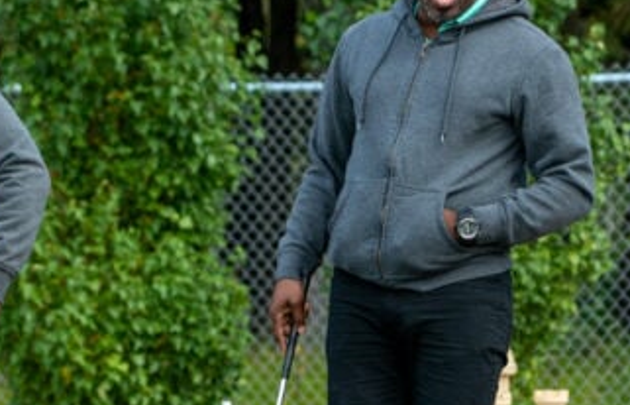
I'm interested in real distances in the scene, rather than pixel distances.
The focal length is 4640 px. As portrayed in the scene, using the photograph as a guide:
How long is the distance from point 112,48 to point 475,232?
8.10 m

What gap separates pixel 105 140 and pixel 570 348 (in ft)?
10.6

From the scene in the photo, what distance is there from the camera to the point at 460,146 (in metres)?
10.3

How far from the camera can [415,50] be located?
34.8 feet

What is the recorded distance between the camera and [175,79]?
1817 centimetres

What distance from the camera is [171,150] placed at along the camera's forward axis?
60.5 ft

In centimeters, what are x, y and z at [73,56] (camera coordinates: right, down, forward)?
(-95, -58, 1836)

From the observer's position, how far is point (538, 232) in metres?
10.1

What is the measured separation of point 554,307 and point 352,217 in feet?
26.0

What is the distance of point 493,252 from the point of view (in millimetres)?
10249

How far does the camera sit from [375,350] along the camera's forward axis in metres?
10.3

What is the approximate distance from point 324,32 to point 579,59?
1751 millimetres

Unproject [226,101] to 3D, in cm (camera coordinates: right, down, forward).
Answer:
(-35, -41, 1866)

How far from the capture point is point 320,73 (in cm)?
2243

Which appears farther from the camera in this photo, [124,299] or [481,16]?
[124,299]

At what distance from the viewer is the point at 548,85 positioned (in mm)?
10325

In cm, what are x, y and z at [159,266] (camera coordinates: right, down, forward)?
(-60, 25, 1806)

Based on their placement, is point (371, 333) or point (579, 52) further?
point (579, 52)

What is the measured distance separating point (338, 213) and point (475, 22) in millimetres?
533

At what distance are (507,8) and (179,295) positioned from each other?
747 centimetres

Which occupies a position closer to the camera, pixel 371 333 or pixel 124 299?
pixel 371 333
